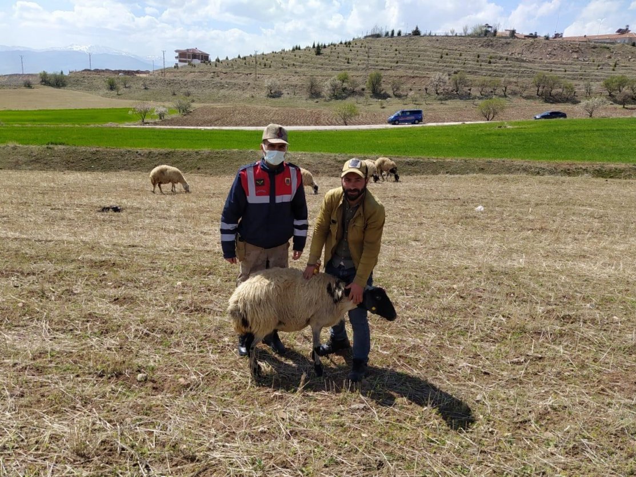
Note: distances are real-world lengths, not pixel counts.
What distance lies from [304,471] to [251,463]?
1.47 ft

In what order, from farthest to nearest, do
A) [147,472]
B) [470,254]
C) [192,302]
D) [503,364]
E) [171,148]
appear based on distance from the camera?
[171,148] → [470,254] → [192,302] → [503,364] → [147,472]

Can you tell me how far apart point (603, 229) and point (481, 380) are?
1012 cm

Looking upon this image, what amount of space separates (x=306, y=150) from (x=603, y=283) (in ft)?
77.3

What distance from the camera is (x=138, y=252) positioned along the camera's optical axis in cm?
876

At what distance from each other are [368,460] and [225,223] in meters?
2.98

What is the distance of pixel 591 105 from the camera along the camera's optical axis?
60.1 meters

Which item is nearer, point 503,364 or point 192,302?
point 503,364

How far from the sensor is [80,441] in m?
3.79

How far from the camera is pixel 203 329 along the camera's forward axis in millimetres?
5999

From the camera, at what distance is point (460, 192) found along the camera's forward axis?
18599 millimetres

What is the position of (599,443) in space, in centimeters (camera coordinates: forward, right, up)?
(412, 257, -187)

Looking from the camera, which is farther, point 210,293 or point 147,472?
point 210,293

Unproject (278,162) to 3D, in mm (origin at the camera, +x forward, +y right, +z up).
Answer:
(5138, -456, 877)

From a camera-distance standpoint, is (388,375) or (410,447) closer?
(410,447)

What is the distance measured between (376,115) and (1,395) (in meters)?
66.6

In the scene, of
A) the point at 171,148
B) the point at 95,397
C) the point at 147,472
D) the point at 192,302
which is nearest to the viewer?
the point at 147,472

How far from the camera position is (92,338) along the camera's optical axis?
5595 millimetres

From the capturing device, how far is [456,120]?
6330 centimetres

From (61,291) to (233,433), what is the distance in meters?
4.31

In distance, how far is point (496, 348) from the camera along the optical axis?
5847 mm

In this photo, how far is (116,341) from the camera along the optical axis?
556 centimetres

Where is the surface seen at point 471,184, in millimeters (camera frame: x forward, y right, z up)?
(21184, 7256, 2539)
